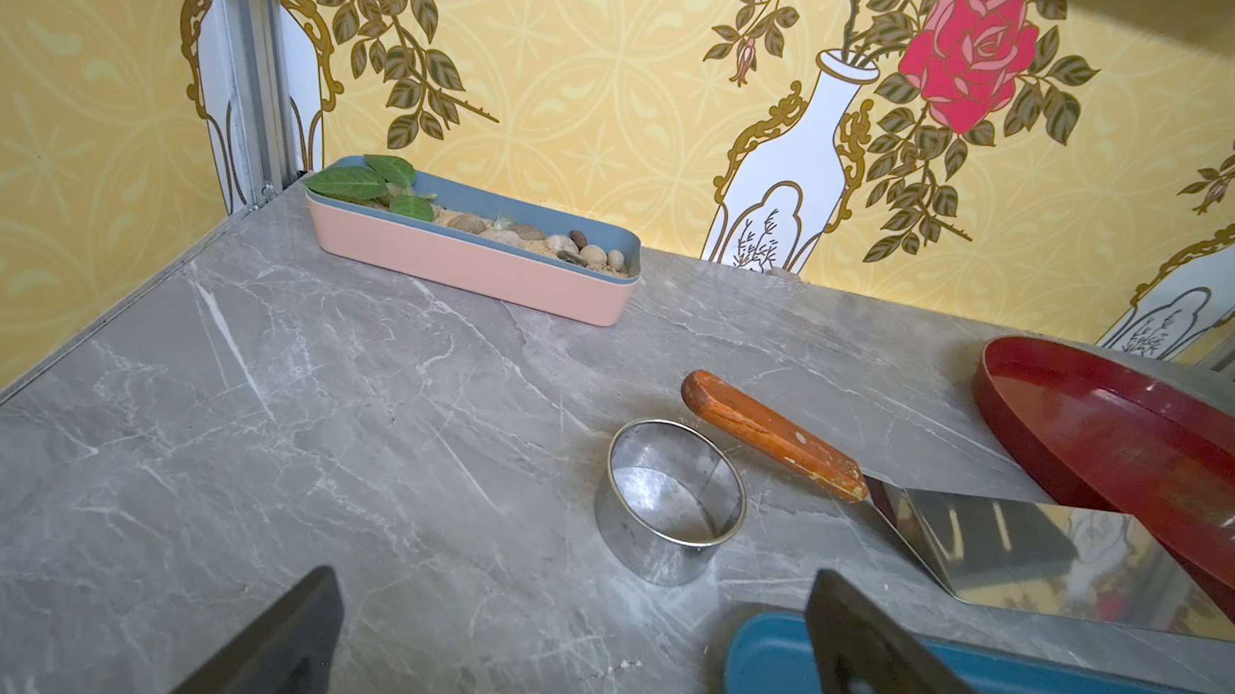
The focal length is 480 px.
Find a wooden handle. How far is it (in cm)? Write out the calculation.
Pixel: (716, 401)
Edges: (683, 382), (867, 492)
Size in the image = sqrt((867 - 683)^2 + (492 - 382)^2) = 214 px
True size ≈ 11.8 cm
Depth = focal length * true size / size in the image = 480 * 11.8 / 214 = 26.5 cm
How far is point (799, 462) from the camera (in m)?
0.257
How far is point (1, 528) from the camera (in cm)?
19.2
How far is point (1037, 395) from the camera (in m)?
0.442
